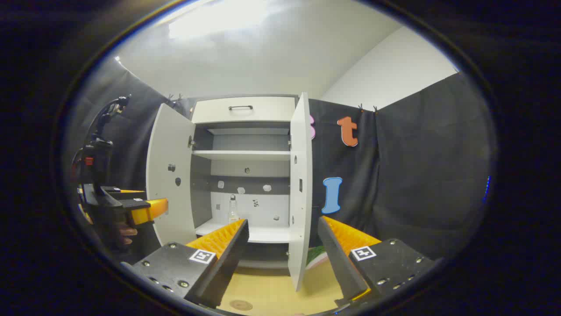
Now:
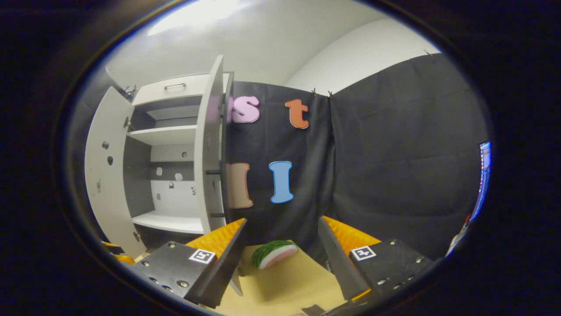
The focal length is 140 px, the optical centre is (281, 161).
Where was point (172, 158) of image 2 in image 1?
[234, 173]
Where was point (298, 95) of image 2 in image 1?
[347, 111]
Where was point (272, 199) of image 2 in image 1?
[323, 210]
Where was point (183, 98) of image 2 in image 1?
[252, 122]
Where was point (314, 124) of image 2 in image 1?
[362, 141]
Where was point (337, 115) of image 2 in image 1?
[382, 131]
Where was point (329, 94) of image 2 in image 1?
[374, 109]
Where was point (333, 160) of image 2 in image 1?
[376, 176]
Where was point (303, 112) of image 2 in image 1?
[353, 130]
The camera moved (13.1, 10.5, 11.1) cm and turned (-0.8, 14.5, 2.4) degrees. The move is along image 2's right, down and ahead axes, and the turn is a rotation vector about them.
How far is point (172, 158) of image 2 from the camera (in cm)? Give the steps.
Match in image 1: (234, 173)
Lens distortion: too large to triangulate
Depth by eye ~ 60.5 cm
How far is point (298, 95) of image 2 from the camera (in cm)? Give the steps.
Match in image 1: (347, 111)
Lens distortion: too large to triangulate
Depth by eye ~ 104.2 cm
